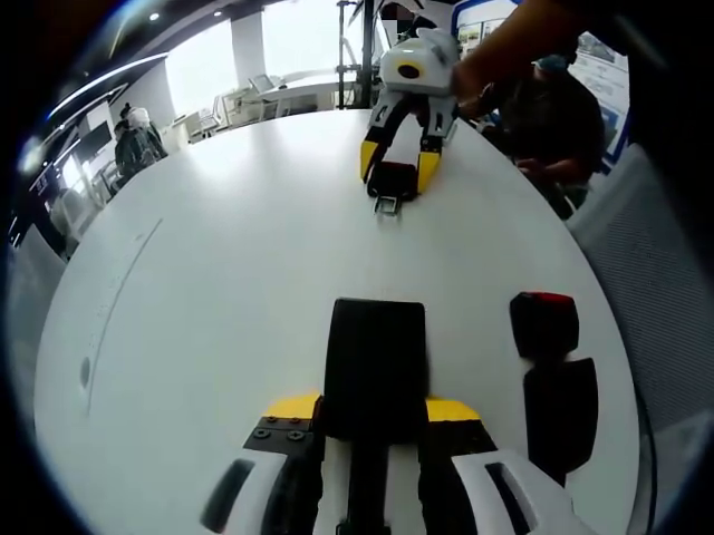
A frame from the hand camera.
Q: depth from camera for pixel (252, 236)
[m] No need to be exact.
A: About 0.20 m
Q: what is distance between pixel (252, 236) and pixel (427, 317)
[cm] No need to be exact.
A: About 17 cm
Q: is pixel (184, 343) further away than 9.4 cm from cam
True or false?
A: True
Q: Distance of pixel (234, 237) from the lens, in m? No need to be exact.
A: About 0.20 m
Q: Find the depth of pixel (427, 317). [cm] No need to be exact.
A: About 15 cm
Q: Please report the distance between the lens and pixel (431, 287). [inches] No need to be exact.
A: About 7 in
